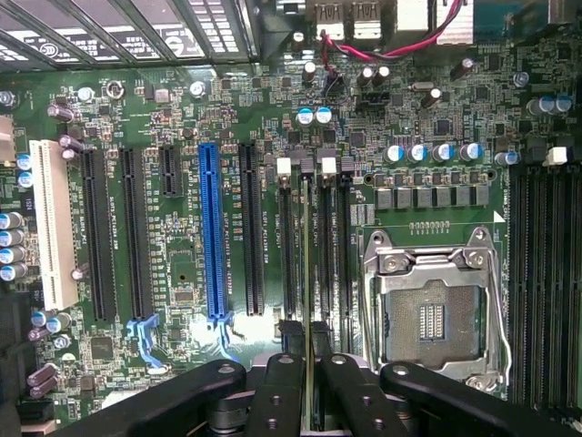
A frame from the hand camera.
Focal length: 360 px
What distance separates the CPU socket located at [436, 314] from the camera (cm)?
19.7
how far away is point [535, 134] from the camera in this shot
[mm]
193
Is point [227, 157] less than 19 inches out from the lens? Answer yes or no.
yes
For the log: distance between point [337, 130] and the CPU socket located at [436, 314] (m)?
0.114
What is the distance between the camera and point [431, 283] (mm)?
194
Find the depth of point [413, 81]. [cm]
19.0
